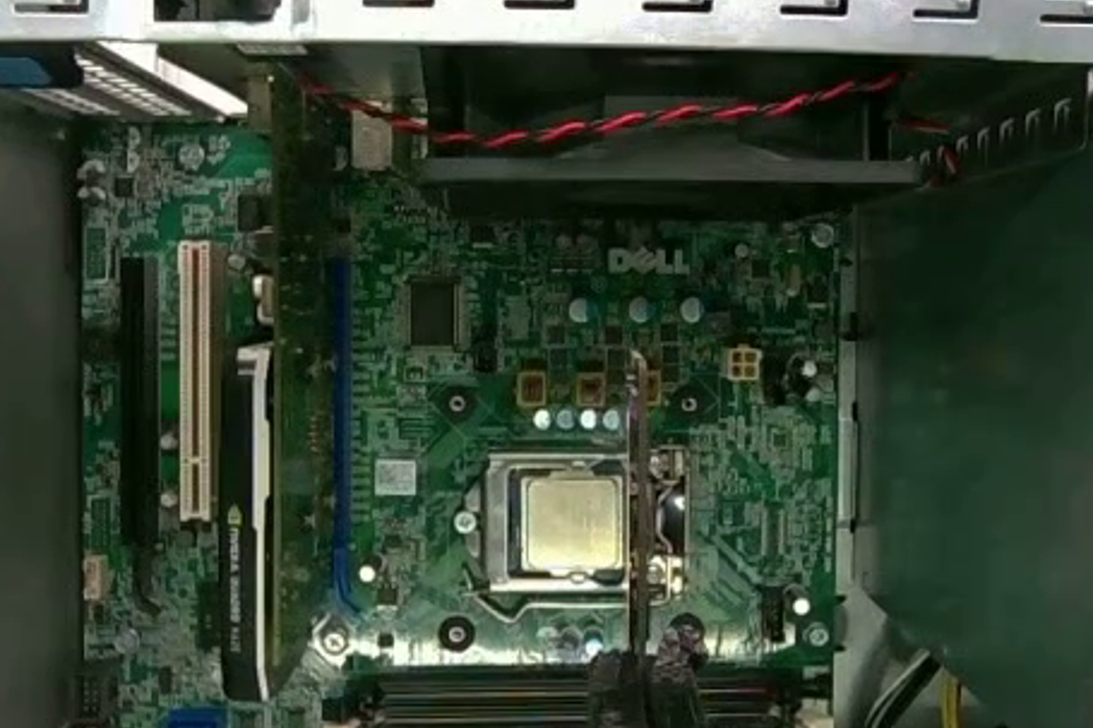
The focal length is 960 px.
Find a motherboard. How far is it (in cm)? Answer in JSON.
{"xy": [356, 392], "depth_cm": 30.6}
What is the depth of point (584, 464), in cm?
30.4
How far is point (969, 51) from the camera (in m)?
0.156
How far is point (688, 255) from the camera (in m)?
0.310
